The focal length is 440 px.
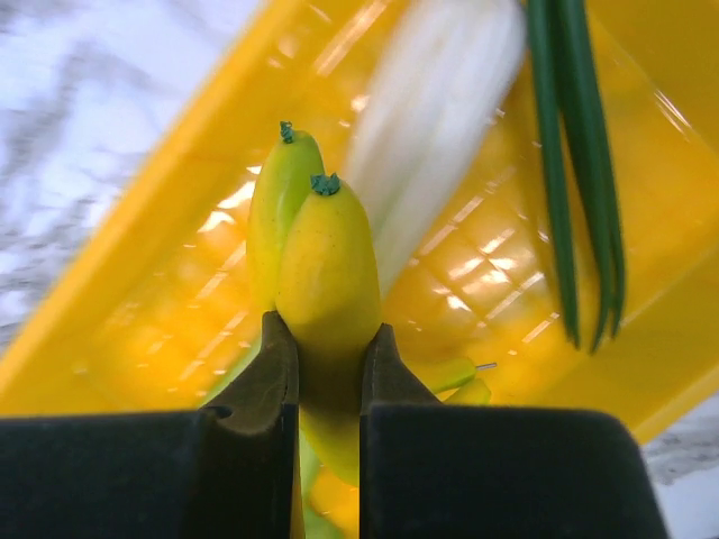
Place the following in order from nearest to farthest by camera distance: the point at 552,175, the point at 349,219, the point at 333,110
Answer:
the point at 349,219 < the point at 552,175 < the point at 333,110

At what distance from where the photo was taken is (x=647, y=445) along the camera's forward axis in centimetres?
26.9

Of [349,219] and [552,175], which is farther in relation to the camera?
[552,175]

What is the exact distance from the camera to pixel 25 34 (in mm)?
232

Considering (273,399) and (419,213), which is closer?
(273,399)

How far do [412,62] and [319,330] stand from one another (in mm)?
130

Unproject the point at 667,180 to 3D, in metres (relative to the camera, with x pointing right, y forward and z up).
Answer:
(0.157, 0.224, 0.047)

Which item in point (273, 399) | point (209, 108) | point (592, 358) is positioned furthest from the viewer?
point (592, 358)

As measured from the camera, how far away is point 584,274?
0.239 metres

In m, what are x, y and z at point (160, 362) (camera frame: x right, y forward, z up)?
(-0.126, 0.273, -0.056)

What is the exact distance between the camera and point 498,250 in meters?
0.241

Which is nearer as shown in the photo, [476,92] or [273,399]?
[273,399]

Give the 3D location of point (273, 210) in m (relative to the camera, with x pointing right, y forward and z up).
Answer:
(-0.028, 0.139, 0.019)

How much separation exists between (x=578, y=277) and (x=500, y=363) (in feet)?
0.214

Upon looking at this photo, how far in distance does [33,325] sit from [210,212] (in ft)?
0.327

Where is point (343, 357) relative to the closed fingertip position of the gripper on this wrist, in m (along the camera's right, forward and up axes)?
(0.001, -0.038, -0.002)

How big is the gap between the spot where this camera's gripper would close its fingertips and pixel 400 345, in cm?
11.6

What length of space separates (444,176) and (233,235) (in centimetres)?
12.5

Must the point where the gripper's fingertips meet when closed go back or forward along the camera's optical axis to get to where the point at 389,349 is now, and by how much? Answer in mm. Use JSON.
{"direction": "back", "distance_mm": 37}

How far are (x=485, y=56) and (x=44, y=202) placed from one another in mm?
253

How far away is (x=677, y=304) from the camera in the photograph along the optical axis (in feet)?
0.745

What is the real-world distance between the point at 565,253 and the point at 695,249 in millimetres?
76

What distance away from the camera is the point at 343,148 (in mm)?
232

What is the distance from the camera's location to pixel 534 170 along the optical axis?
0.745 ft

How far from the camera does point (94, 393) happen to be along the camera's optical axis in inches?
10.61

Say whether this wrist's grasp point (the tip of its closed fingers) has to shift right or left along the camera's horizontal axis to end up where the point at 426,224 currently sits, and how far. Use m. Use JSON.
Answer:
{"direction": "right", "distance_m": 0.035}

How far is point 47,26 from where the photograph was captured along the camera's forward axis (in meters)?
0.230
